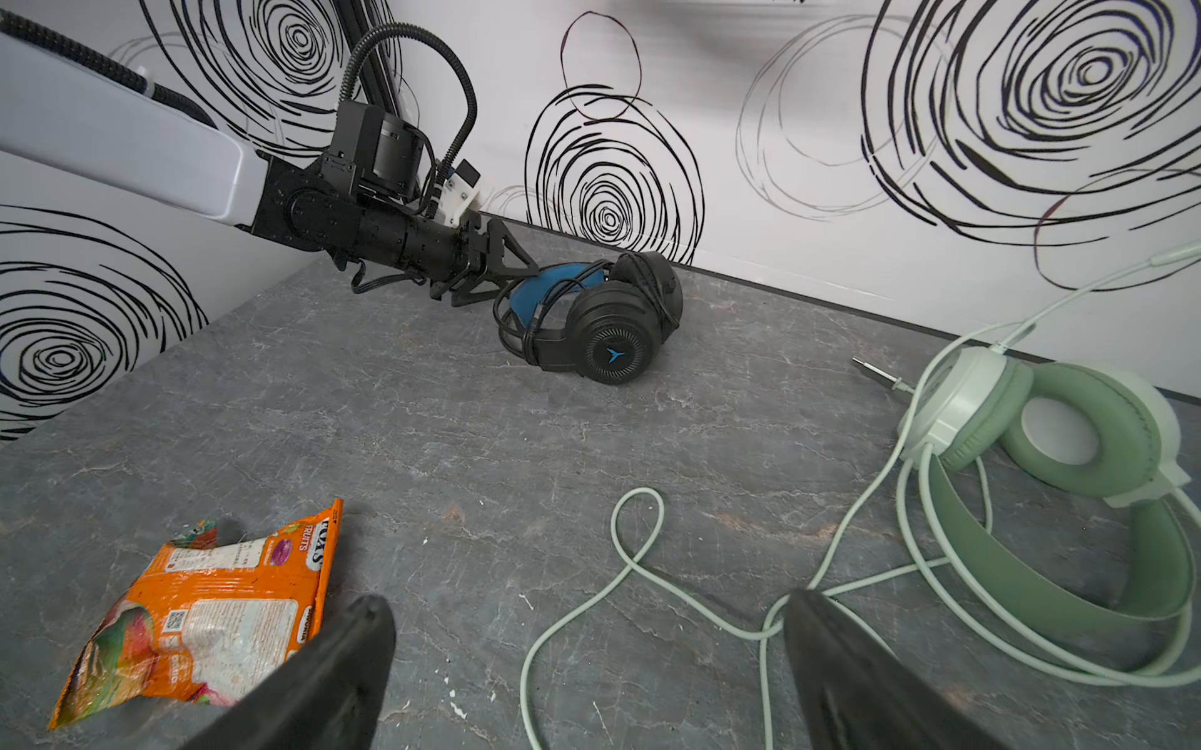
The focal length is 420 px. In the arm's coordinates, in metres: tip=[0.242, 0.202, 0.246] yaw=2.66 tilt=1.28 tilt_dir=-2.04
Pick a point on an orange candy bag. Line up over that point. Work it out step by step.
Orange candy bag: pixel (219, 610)
Where the gripper would land: below the picture
Error right in the picture ≈ -0.252 m
Error up in the picture ≈ 0.069 m
Picture right, in the arm's axes = (cos(yaw), sin(yaw)) = (cos(2.66), sin(2.66)) = (-0.886, 0.463)
Picture up, in the arm's axes = (-sin(yaw), cos(yaw)) = (-0.463, -0.886)
Move = error right × picture right + error up × picture up = -0.252 × (-0.886, 0.463) + 0.069 × (-0.463, -0.886) = (0.191, -0.178) m
Goal = tip + move = (0.242, 0.202) + (0.191, -0.178) = (0.433, 0.024) m
Length of the move = √(0.191² + (-0.178)²) = 0.261 m
Already lined up (within 0.02 m)? 0.261 ≥ 0.02, so no
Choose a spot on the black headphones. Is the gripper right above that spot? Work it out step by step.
Black headphones: pixel (627, 308)
Where the gripper would land: below the picture
Error right in the picture ≈ 0.039 m
Error up in the picture ≈ 0.297 m
Picture right, in the arm's axes = (cos(yaw), sin(yaw)) = (cos(2.66), sin(2.66)) = (-0.886, 0.463)
Picture up, in the arm's axes = (-sin(yaw), cos(yaw)) = (-0.463, -0.886)
Move = error right × picture right + error up × picture up = 0.039 × (-0.886, 0.463) + 0.297 × (-0.463, -0.886) = (-0.172, -0.245) m
Goal = tip + move = (0.242, 0.202) + (-0.172, -0.245) = (0.070, -0.043) m
Length of the move = √((-0.172)² + (-0.245)²) = 0.299 m
Lined up (within 0.02 m)? 0.299 ≥ 0.02, so no
